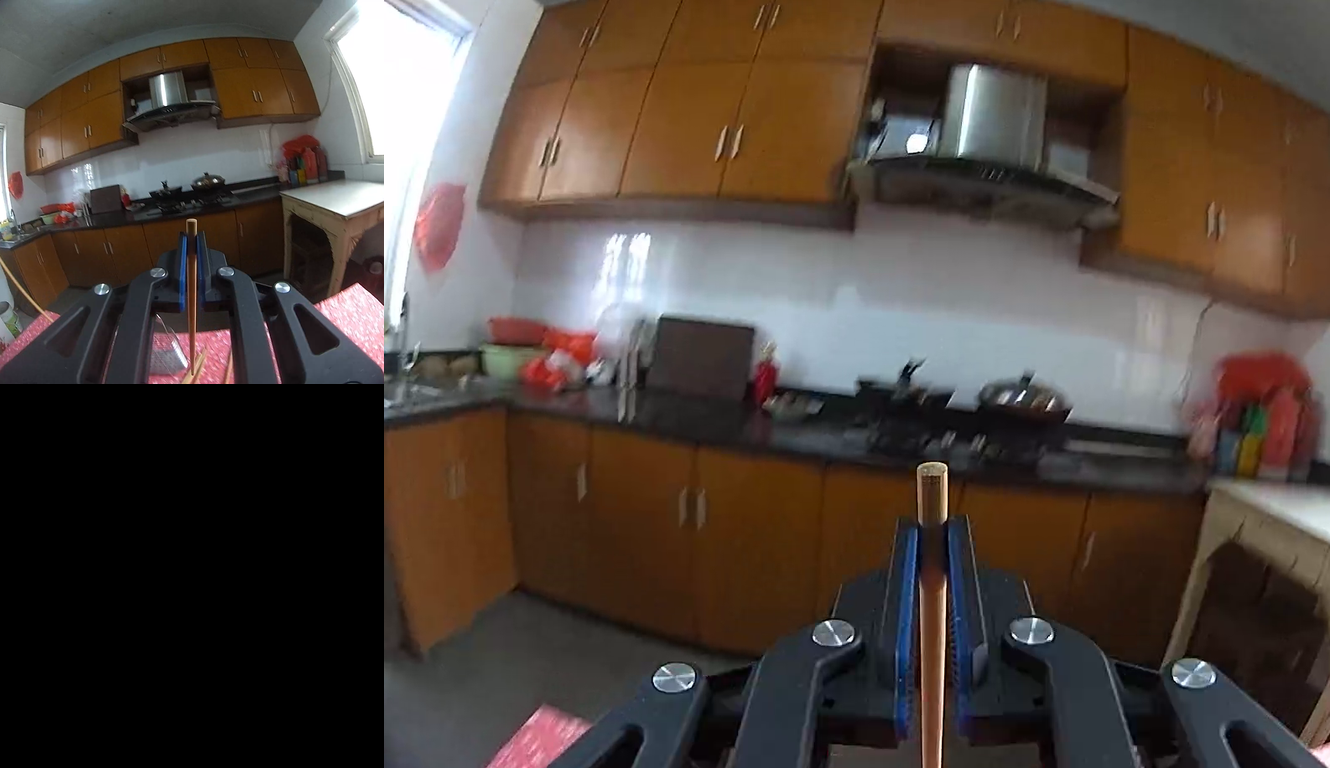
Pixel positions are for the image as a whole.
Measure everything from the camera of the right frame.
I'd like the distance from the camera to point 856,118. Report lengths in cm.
roughly 152.0 cm
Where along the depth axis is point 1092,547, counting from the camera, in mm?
roughly 1351 mm
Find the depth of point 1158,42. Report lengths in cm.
roughly 139.9 cm
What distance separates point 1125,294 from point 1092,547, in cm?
roughly 104.9 cm
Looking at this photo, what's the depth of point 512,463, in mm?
roughly 1494 mm
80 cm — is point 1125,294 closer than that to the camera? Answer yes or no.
no
